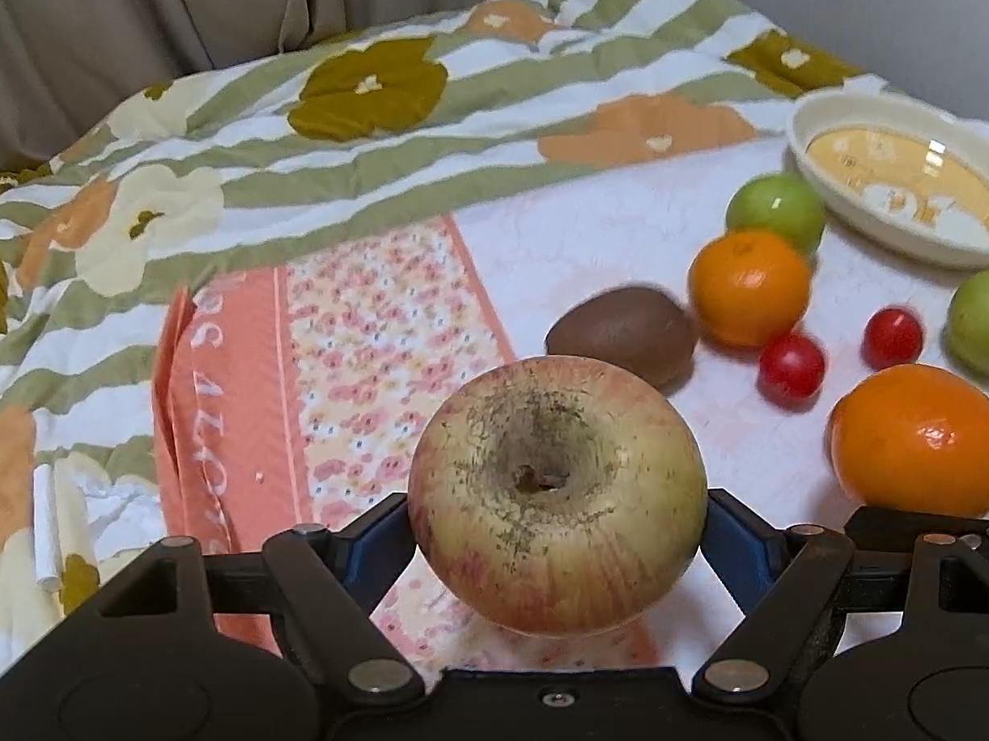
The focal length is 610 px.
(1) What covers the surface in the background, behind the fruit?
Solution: A striped, flower-patterned bedspread
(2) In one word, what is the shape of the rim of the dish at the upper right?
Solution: Oval
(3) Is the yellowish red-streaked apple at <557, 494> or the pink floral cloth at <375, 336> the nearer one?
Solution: the yellowish red-streaked apple
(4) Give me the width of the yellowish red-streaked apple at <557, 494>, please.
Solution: approximately 67 millimetres
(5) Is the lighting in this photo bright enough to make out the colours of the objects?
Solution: Yes, it's well lit
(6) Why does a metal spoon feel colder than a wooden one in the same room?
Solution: Metal conducts heat away from your hand faster than wood does.
